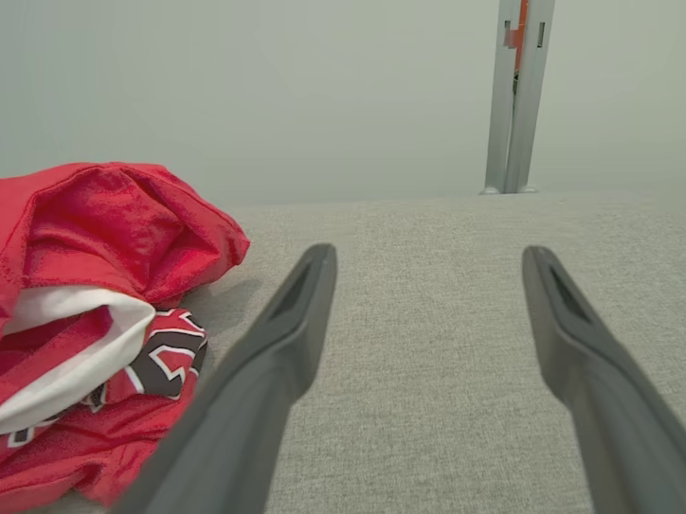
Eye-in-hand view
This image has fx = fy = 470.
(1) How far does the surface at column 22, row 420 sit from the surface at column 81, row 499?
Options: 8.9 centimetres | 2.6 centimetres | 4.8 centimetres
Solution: 4.8 centimetres
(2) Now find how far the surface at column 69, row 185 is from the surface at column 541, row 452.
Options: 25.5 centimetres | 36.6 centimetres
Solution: 25.5 centimetres
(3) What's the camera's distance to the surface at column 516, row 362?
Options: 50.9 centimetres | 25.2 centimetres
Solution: 25.2 centimetres
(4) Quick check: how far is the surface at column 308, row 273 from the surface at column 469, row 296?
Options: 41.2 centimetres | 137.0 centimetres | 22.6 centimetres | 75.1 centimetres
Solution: 22.6 centimetres
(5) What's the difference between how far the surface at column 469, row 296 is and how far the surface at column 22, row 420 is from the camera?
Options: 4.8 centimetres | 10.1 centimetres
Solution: 10.1 centimetres
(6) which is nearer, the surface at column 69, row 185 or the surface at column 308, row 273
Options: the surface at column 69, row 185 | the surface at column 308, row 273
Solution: the surface at column 308, row 273
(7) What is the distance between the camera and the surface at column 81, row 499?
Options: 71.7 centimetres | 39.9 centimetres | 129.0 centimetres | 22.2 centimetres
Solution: 22.2 centimetres
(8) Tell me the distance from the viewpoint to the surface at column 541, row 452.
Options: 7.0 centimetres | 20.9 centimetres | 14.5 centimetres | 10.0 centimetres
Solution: 20.9 centimetres
